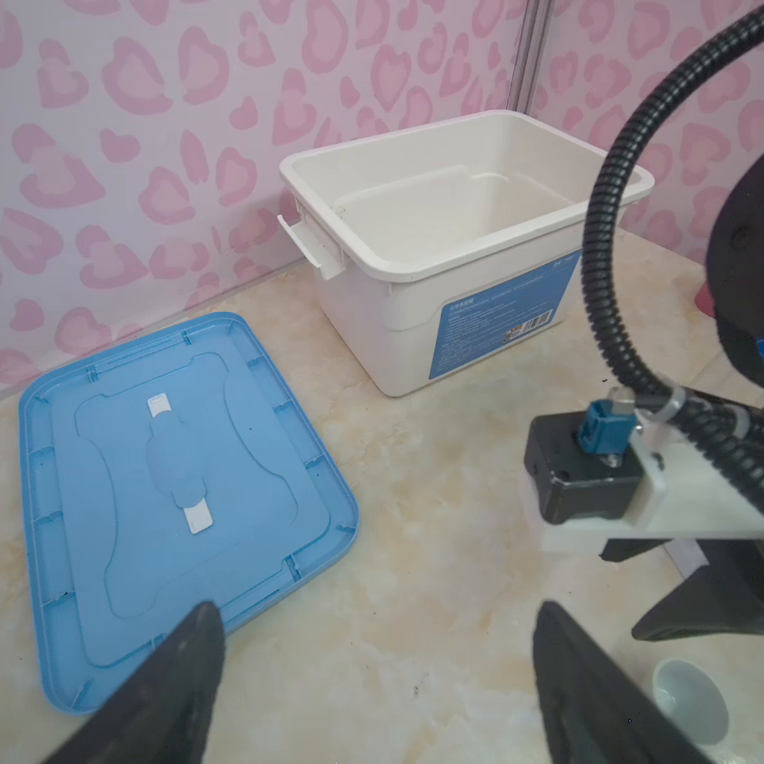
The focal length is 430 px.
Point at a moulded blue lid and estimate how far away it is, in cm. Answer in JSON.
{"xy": [188, 495], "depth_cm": 38.7}
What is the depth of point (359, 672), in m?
0.30
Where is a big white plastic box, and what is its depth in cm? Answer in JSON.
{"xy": [438, 211], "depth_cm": 58.1}
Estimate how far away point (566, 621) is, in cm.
8.2
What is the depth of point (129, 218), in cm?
49.1
